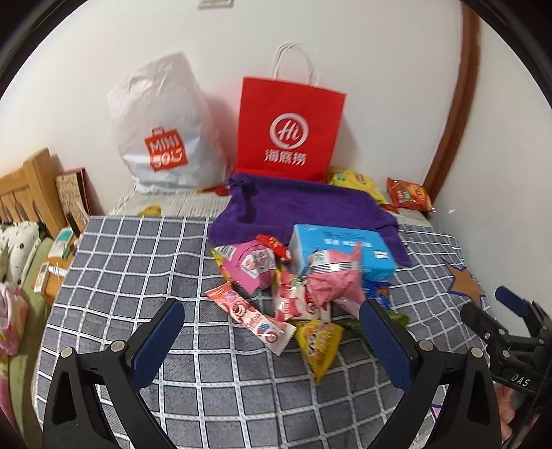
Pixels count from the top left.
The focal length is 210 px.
the blue box near (376, 266) z-depth	28.0 cm
estimated 3D distance, the blue box near (376, 266) to pixel (267, 305)	16.5 cm
deeper of pixel (449, 227) and pixel (267, 305)	pixel (449, 227)
pixel (299, 279) vs pixel (251, 83) closest	pixel (299, 279)
lens-to-pixel (248, 82) distance	34.8 cm
depth of pixel (262, 84)	35.6 cm
measured depth of pixel (226, 232)	34.1 cm
